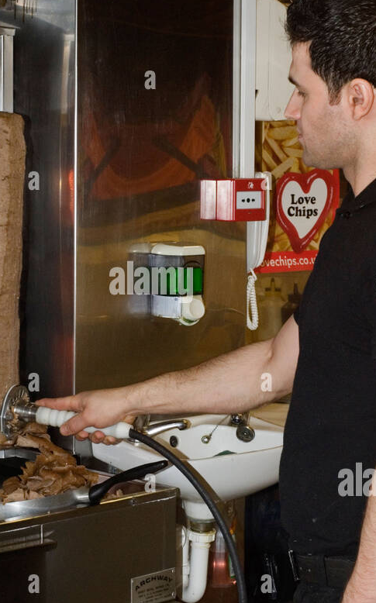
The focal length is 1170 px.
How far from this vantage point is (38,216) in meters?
2.81

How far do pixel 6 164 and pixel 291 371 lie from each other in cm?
68

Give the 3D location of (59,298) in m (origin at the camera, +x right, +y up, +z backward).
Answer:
(-0.31, 0.01, -2.78)

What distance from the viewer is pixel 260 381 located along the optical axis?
7.59 feet

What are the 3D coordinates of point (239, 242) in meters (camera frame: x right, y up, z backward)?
(0.14, 0.16, -3.24)

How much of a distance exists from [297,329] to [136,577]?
1.96 ft

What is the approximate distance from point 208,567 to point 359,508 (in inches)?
59.6

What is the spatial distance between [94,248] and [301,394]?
3.31 ft

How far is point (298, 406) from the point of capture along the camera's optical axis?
190 centimetres

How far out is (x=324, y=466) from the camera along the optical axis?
1.86 meters

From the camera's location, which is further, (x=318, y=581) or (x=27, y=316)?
(x=27, y=316)

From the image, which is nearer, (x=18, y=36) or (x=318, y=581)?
(x=318, y=581)

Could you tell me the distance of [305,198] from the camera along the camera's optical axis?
347 cm

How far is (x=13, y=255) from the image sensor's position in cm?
233

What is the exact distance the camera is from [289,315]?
3.51 metres

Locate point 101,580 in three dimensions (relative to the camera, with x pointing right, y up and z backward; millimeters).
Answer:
(-168, -543, -2271)

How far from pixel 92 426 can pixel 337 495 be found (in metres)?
0.63

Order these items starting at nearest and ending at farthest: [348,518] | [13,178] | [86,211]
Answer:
[348,518] < [13,178] < [86,211]

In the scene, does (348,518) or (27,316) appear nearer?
(348,518)

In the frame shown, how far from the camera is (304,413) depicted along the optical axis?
1893 millimetres

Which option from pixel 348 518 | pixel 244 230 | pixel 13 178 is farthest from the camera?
pixel 244 230

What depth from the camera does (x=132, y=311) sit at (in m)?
2.91

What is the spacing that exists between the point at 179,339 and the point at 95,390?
1.73 feet
